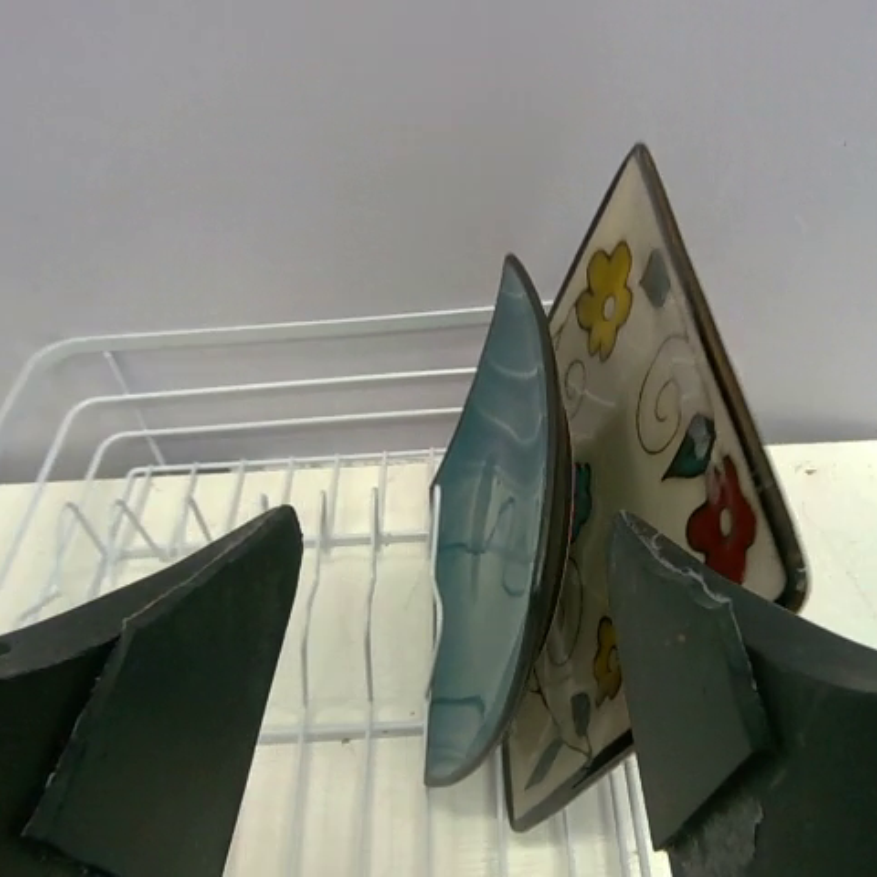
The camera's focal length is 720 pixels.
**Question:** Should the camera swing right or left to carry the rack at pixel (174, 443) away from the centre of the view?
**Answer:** right

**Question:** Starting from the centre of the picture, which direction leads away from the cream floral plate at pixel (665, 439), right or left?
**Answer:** left

